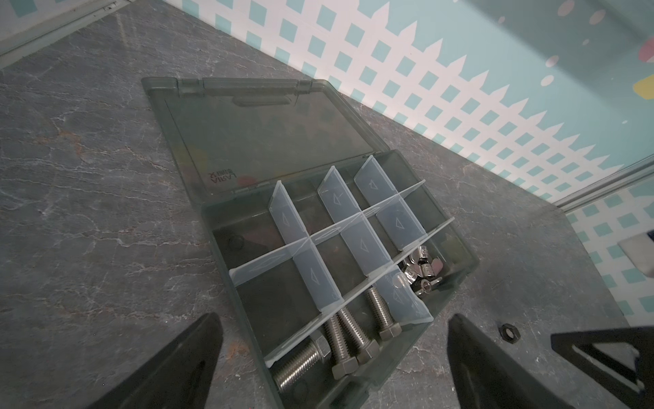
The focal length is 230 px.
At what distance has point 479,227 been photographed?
448 mm

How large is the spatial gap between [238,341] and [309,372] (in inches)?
2.73

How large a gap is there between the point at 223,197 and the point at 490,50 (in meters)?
0.540

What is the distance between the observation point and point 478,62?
460 mm

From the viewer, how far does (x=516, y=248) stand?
46.5 centimetres

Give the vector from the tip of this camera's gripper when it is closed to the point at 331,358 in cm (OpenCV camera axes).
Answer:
(0.0, 9.4, 12.6)

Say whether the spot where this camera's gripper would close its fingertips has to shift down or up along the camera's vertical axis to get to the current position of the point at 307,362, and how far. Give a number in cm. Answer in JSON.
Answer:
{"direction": "down", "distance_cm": 8.3}

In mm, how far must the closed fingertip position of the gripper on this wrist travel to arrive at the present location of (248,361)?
149

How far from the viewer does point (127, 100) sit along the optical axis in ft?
0.897

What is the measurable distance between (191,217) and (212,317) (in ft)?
0.588

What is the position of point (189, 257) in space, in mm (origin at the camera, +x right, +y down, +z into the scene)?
(-135, 54, 218)

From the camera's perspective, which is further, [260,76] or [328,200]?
[260,76]

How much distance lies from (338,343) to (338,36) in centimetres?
48.3

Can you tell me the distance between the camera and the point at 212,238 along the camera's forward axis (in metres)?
0.188

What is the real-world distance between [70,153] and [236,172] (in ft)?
0.490

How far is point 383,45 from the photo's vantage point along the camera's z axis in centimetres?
45.3

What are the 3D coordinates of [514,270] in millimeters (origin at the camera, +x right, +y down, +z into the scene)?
(341, 128, 425)

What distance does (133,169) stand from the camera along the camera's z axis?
0.777ft

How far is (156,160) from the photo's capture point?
0.252 m

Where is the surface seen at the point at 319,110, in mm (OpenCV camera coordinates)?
(-22, -149, 419)

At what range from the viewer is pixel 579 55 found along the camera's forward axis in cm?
43.6

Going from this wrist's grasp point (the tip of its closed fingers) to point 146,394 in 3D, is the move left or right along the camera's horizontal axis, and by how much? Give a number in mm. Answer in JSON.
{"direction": "left", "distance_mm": 47}

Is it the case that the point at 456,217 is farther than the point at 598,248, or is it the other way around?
the point at 598,248

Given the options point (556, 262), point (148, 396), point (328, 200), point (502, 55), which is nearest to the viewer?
point (148, 396)

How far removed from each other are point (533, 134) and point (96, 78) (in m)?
0.831

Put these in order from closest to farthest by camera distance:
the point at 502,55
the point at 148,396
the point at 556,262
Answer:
the point at 148,396, the point at 502,55, the point at 556,262

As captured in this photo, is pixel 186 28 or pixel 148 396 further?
pixel 186 28
